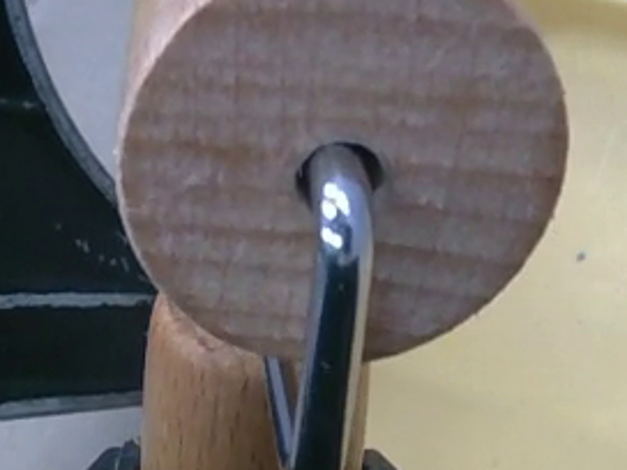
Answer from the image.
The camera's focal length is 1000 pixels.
Estimate the real-world distance between the spot at pixel (254,114) and the spot at pixel (291,263). -> About 1.1 centimetres.
How far from the camera would you say the spot at pixel (141,187) is? -> About 7.0 centimetres.
is the spot at pixel (81,91) nearer to camera compared to the spot at pixel (552,286) -> No.
How much distance separates the camera from the spot at pixel (254,114)? -> About 6.8 centimetres.
